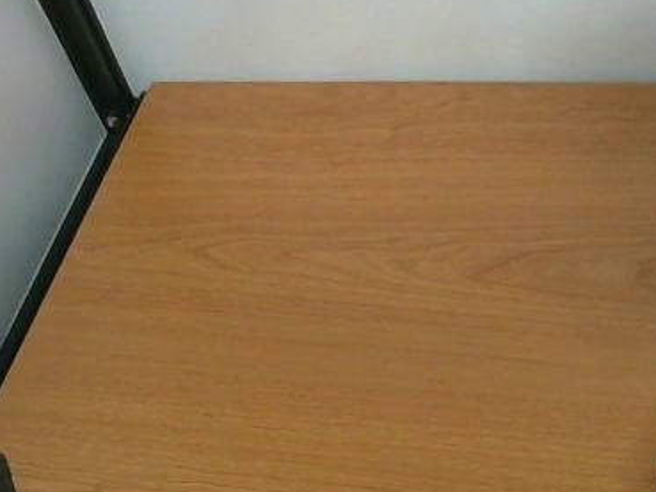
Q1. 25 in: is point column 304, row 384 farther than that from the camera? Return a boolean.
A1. False

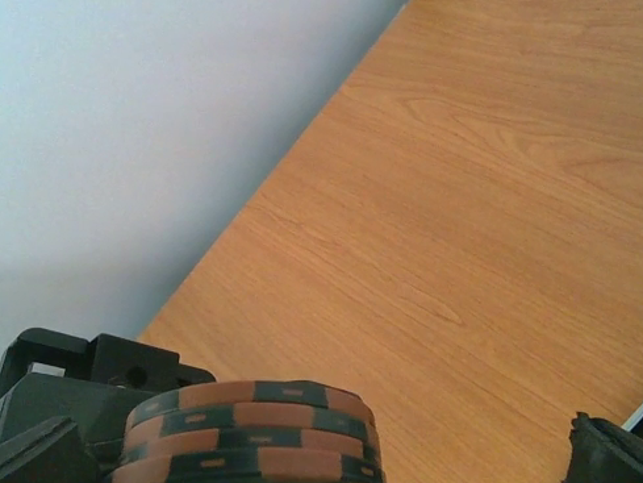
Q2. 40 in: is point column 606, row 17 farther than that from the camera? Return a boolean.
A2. False

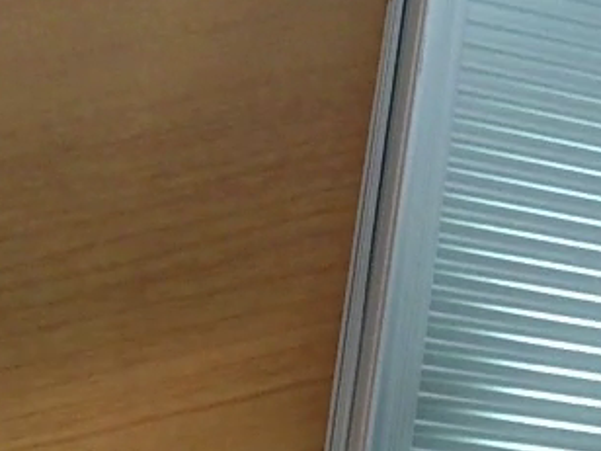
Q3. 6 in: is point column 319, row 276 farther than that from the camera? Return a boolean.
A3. True

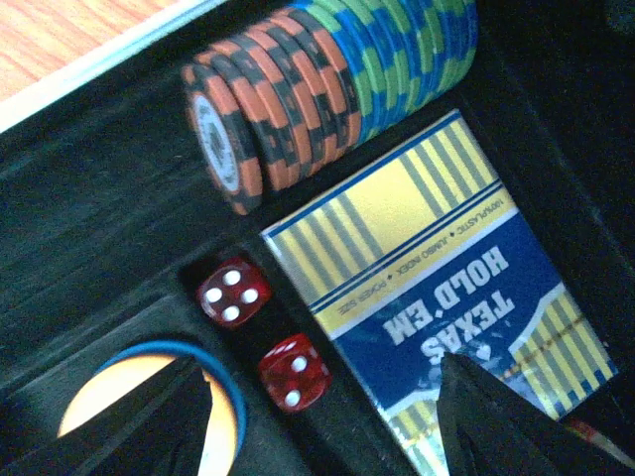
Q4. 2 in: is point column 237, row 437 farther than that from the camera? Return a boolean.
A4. True

